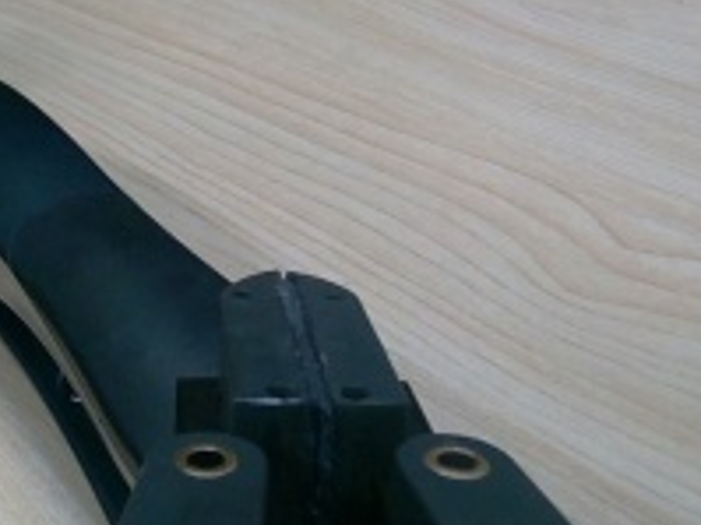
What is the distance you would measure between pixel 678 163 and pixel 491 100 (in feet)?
0.224

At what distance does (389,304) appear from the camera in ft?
0.752

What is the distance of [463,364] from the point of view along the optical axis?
21.3 centimetres

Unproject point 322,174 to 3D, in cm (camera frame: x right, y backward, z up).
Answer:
(-1.1, -27.5, 3.1)

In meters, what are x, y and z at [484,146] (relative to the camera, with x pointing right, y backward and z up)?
(0.045, -0.281, 0.040)

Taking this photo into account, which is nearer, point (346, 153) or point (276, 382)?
point (276, 382)

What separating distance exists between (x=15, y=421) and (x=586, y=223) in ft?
0.591

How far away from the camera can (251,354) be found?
8.5cm

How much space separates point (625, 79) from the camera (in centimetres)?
30.3

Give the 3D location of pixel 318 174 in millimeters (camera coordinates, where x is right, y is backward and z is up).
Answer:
(-12, -276, 31)

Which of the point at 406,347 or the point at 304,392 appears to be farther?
the point at 406,347

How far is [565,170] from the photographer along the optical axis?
0.268 metres

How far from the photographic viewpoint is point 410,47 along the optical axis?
0.331 m

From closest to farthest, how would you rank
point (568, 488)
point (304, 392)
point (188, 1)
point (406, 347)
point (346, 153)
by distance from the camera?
point (304, 392) → point (568, 488) → point (406, 347) → point (346, 153) → point (188, 1)

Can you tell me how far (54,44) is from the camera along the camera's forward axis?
364 millimetres

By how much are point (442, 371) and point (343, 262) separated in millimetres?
51

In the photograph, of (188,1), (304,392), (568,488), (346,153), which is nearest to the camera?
(304,392)

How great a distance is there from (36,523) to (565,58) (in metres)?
0.255

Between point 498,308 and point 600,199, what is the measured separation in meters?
0.057

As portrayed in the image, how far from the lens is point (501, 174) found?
0.269m

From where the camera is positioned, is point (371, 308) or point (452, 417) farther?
point (371, 308)

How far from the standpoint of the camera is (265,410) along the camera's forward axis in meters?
0.077

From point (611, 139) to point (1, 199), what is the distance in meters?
0.200
